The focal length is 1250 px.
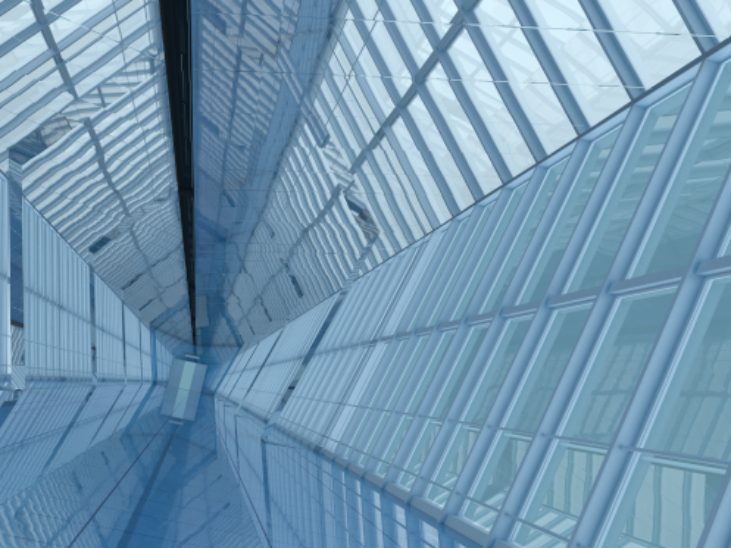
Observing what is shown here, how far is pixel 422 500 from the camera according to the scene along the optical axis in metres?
14.0

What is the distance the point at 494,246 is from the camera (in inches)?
1208

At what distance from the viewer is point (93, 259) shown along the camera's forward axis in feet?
149

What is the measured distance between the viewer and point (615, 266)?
1093cm

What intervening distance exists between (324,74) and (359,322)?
13466 millimetres

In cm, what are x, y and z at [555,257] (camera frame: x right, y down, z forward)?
(421, -39, 2811)

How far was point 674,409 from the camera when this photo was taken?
2800cm

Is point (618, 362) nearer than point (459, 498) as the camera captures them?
No

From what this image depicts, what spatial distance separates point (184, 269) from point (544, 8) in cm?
2634

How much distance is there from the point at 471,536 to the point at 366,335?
13915 mm

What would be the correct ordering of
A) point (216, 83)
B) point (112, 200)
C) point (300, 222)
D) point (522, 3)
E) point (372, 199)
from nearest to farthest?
point (522, 3) < point (216, 83) < point (372, 199) < point (300, 222) < point (112, 200)

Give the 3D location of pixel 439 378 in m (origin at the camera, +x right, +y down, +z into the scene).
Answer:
(0.96, 1.28, 16.74)

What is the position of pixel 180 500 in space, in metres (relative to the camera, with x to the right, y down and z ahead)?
(-1.29, 1.52, 9.40)

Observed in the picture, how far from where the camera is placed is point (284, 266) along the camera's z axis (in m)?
33.4

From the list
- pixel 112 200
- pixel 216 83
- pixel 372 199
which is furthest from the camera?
pixel 112 200

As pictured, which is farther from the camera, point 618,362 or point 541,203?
point 541,203

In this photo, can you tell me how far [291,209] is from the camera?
2207cm

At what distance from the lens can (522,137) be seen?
49.9 ft

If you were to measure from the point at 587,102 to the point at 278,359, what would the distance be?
3162 centimetres

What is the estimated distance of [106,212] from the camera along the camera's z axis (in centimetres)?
2874

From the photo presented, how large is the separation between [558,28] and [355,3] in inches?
72.8

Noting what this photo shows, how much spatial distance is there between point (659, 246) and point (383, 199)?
11039 mm
